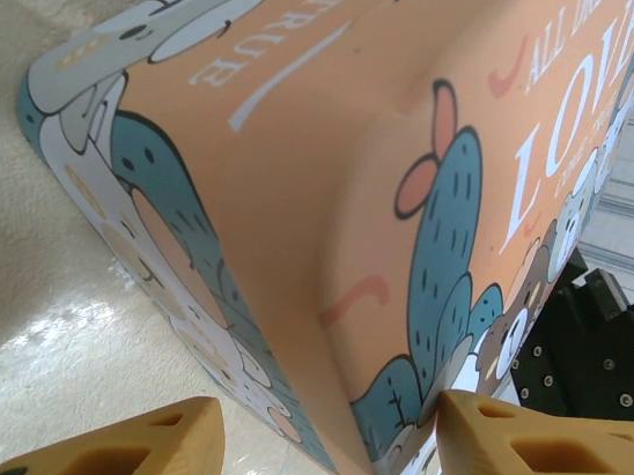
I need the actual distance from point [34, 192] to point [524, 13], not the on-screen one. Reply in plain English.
The distance of point [34, 192] from point [524, 13] is about 0.088 meters.
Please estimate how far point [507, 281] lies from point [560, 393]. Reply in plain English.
Between point [507, 281] and point [560, 393], the distance is 0.137 meters.
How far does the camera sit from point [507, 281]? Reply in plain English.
The distance from the camera to point [507, 281] is 0.099 meters.
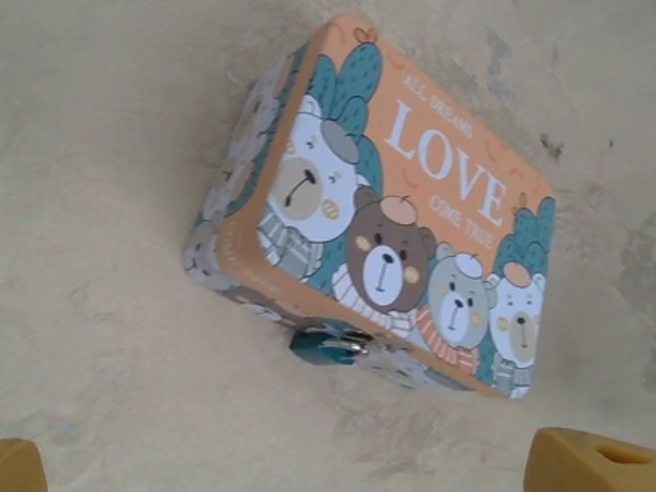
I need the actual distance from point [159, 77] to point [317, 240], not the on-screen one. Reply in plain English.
The distance of point [159, 77] from point [317, 240] is about 0.123 meters.
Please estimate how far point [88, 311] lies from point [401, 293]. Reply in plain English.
Between point [88, 311] and point [401, 293], the distance is 0.136 meters.
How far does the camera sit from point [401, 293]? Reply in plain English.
The distance from the camera to point [401, 293] is 0.259 meters.
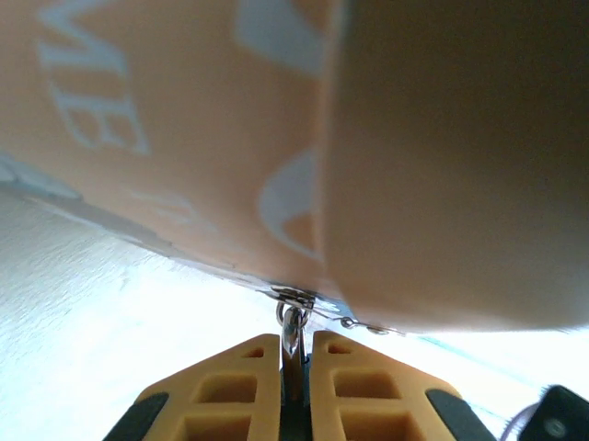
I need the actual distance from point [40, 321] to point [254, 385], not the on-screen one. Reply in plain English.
The distance of point [40, 321] from point [254, 385] is about 0.066 meters.
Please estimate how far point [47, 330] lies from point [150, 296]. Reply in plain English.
Between point [47, 330] and point [150, 296], the distance is 0.041 meters.
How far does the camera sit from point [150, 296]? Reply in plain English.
The distance from the camera to point [150, 296] is 0.139 meters.
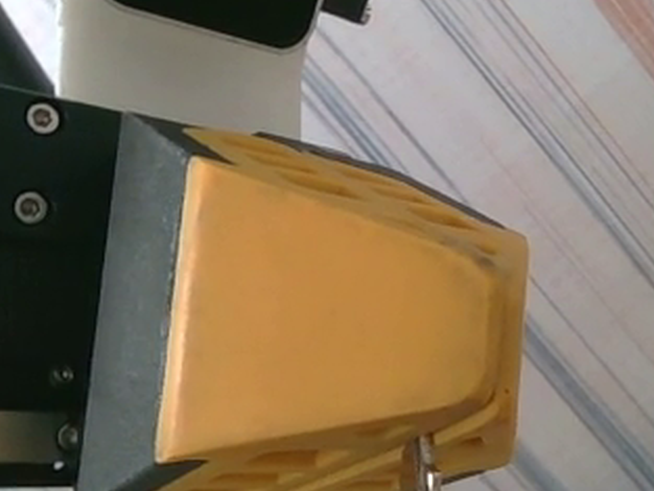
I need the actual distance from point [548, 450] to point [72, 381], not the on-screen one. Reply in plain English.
The distance of point [548, 450] from point [72, 381] is about 0.605 meters.
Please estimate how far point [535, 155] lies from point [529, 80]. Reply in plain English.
Between point [535, 155] and point [529, 80], the distance is 0.059 meters.
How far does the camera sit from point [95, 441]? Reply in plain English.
The distance from the camera to point [95, 441] is 0.116 meters.
